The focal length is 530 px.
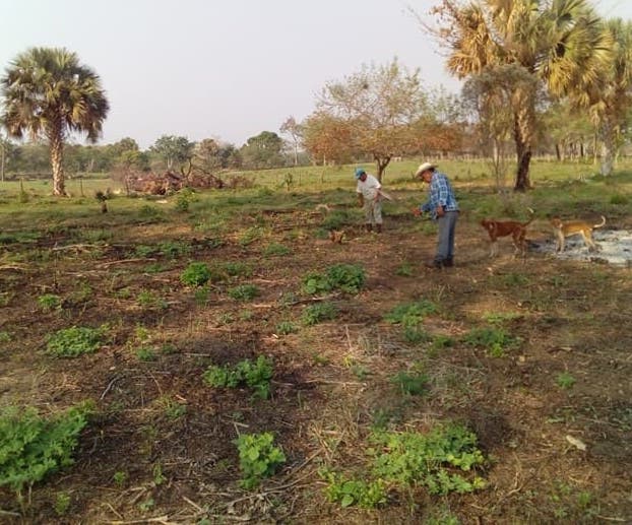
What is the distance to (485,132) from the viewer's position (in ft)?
52.5

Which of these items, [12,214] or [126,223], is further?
[12,214]

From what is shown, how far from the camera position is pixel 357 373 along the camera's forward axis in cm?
438

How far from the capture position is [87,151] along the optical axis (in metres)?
68.4

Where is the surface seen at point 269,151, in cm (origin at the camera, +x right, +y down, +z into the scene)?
(-565, -1355, 6525)

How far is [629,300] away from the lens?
20.2ft

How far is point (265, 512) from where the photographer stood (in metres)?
2.85

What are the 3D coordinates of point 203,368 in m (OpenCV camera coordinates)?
(-0.95, 0.90, 4.53)

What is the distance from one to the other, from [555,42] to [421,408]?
18.3 metres

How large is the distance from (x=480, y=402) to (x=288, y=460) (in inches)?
59.2

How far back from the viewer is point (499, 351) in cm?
467

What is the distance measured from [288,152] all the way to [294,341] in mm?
60875

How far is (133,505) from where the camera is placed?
293 cm

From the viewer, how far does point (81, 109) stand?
22.8m

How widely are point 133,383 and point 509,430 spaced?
9.42 ft

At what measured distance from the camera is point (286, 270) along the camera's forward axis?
802cm

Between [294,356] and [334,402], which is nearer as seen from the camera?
[334,402]

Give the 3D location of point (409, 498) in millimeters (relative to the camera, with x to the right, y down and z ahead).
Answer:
(509, 1275, 2887)

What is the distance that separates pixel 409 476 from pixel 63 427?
2184 mm

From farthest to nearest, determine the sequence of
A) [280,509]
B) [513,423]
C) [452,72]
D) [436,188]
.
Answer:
[452,72]
[436,188]
[513,423]
[280,509]

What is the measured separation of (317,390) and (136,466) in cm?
145

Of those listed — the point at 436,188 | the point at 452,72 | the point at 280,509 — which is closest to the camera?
the point at 280,509

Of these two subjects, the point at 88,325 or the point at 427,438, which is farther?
the point at 88,325
